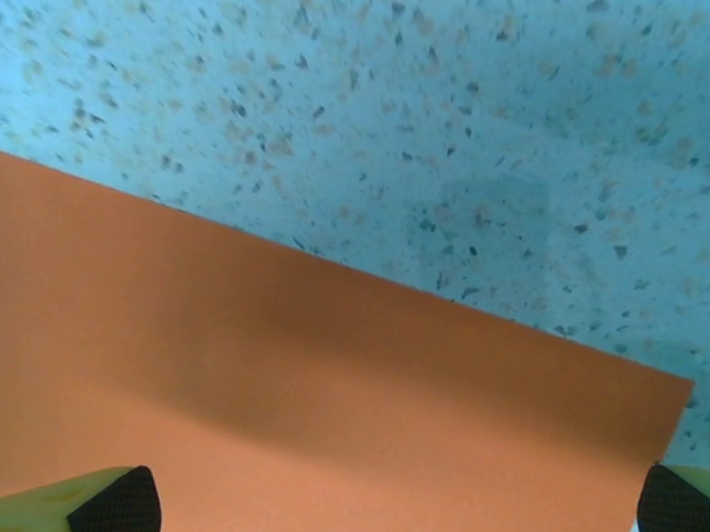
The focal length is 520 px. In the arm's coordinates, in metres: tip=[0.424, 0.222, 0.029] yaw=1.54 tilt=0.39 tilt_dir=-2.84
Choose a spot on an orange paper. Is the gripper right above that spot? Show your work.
Orange paper: pixel (363, 443)
Where the gripper would land: (408, 454)
Gap right in the picture ≈ -0.010 m
Gap up in the picture ≈ 0.002 m
Picture right, in the arm's axes = (cos(yaw), sin(yaw)) = (cos(1.54), sin(1.54)) = (0.031, 1.000)
Picture up, in the arm's axes = (-sin(yaw), cos(yaw)) = (-1.000, 0.031)
Move = gap right · picture right + gap up · picture up = -0.010 · (0.031, 1.000) + 0.002 · (-1.000, 0.031) = (-0.002, -0.010) m
New position = tip + move = (0.424, 0.222) + (-0.002, -0.010) = (0.422, 0.212) m
Length of the move = √((-0.002)² + (-0.010)²) = 0.010 m
Lined up (within 0.02 m)? 0.010 < 0.02, so yes
